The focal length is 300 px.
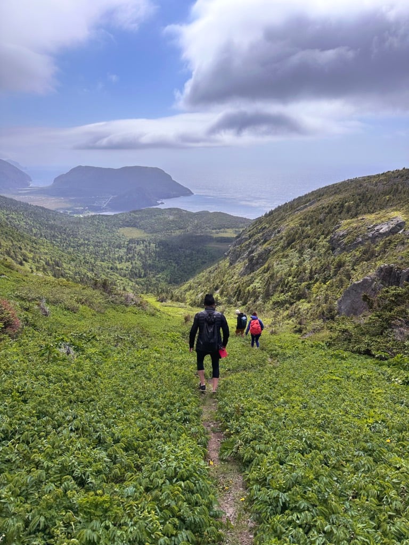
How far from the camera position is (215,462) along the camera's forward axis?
844 cm

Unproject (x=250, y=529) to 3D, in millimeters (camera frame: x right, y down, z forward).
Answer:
(928, 5245, 6059)

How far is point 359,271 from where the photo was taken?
47.0m

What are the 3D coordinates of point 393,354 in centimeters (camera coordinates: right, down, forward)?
(1190, 517, 1869)

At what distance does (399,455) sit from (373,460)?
0.79 m

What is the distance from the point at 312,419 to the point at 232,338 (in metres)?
19.6

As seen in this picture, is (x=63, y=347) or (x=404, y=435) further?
(x=63, y=347)

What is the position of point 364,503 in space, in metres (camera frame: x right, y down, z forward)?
(3.08, 4.45, 5.72)

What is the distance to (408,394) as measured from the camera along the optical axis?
40.3 feet

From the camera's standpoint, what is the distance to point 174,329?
2958 centimetres

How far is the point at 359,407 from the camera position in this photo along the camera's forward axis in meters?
10.6

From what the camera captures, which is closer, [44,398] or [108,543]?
[108,543]

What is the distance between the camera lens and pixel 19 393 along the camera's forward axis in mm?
9406

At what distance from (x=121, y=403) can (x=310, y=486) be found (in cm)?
629

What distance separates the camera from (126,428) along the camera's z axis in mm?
8219

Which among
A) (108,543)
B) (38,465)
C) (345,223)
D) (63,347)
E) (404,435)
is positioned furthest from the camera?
(345,223)

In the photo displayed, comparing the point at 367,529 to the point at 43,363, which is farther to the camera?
the point at 43,363

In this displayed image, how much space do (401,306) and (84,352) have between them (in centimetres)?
2191

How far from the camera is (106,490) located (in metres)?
5.86

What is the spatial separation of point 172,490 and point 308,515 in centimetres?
262

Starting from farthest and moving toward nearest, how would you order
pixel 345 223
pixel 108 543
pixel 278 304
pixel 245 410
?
1. pixel 345 223
2. pixel 278 304
3. pixel 245 410
4. pixel 108 543

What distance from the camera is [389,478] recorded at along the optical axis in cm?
637

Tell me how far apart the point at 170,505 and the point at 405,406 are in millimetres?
9466
